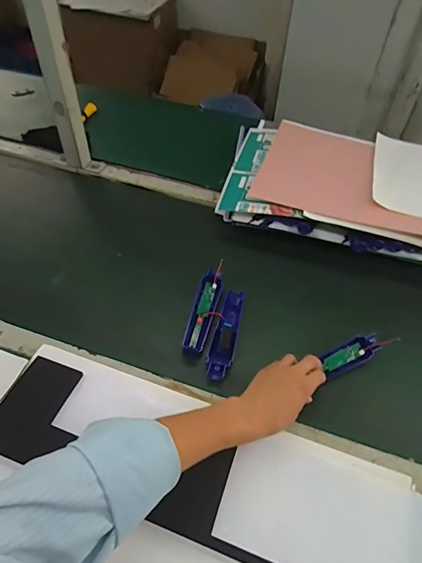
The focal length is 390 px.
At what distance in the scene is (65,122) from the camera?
2.716 ft

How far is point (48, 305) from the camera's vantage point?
31.54 inches

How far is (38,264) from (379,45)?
1884 mm

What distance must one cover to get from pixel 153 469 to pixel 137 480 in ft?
0.06

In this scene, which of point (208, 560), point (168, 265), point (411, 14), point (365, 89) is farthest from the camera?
point (365, 89)

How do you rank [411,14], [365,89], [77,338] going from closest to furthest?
[77,338] → [411,14] → [365,89]

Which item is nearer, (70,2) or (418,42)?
(418,42)

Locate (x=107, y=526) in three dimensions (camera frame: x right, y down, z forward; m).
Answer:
(-0.089, 0.209, 0.329)

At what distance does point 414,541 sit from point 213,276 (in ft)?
1.49

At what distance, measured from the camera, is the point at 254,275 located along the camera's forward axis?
1.02 m

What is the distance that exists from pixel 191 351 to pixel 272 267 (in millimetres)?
474

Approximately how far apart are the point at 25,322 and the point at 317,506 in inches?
24.28

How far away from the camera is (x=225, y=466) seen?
482mm

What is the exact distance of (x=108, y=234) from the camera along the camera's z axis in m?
0.86

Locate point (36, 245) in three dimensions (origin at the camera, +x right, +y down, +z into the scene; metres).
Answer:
(-0.357, -0.073, 0.786)

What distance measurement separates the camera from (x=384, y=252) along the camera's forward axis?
714 mm

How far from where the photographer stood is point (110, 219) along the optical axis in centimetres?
85.2

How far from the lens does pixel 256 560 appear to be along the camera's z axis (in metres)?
0.43

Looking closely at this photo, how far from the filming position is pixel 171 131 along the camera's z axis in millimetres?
1527

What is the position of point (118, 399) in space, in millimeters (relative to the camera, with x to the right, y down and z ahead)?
(-128, 164, 533)

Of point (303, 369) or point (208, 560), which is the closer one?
point (208, 560)

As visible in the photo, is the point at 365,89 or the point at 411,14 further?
the point at 365,89

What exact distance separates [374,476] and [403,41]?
1.97 metres
